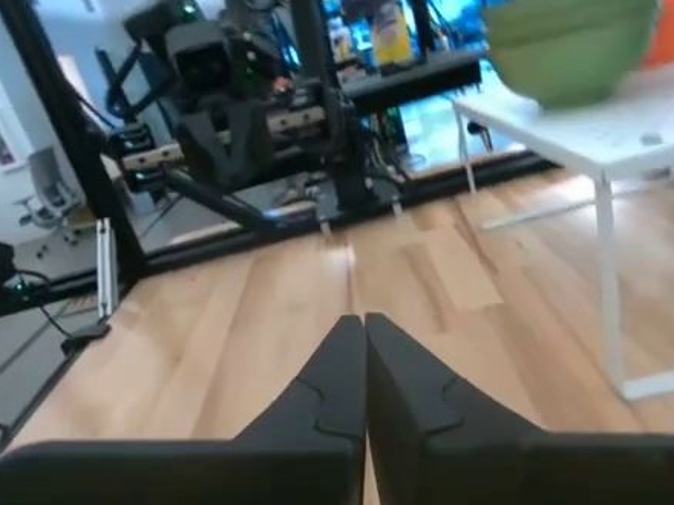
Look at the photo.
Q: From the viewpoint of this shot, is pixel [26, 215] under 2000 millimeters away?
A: No
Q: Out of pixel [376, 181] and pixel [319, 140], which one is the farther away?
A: Pixel [376, 181]
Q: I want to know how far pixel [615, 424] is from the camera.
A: 296 millimeters
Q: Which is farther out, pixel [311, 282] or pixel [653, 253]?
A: Pixel [311, 282]
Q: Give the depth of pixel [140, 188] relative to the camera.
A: 421 millimeters
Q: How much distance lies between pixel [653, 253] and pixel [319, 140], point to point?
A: 311 millimeters
